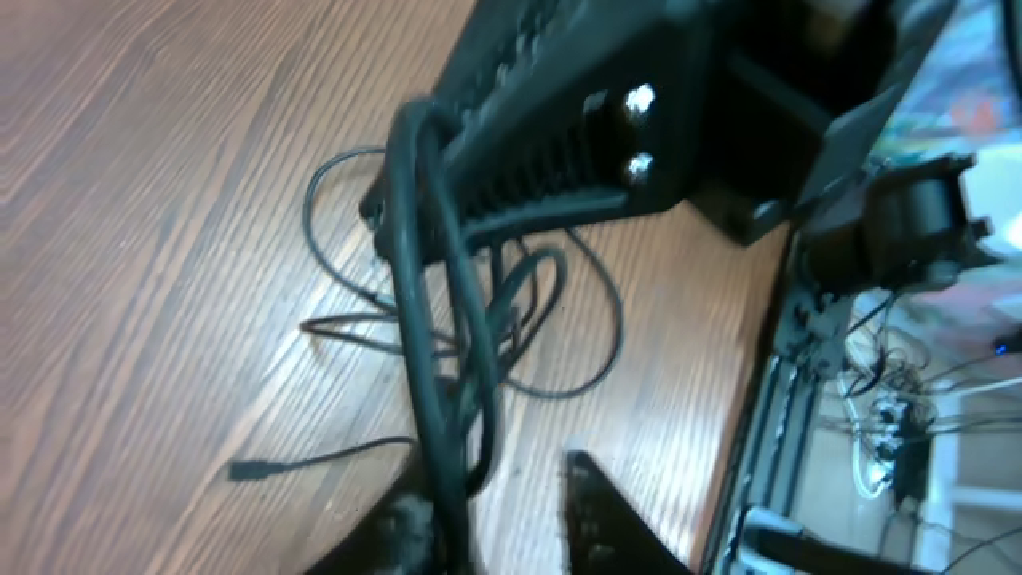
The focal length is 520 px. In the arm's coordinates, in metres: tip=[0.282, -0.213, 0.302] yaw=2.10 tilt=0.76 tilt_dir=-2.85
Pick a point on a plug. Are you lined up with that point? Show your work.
Plug: pixel (248, 470)
Going straight down, the gripper lands at: (419, 442)
Offset right in the image ≈ -0.116 m
Offset up in the image ≈ -0.020 m
Image right, in the arm's axes = (cos(yaw), sin(yaw)) = (cos(2.10), sin(2.10)) = (-0.505, 0.863)
Image up, in the arm's axes = (-sin(yaw), cos(yaw)) = (-0.863, -0.505)
Move = offset right × image right + offset up × image up = -0.116 × (-0.505, 0.863) + (-0.020) × (-0.863, -0.505) = (0.076, -0.090) m
Target = tip + move = (0.282, -0.213) + (0.076, -0.090) = (0.358, -0.303) m
Distance to move = √(0.076² + (-0.090)²) = 0.118 m
Lined up (within 0.02 m)? 0.118 ≥ 0.02, so no
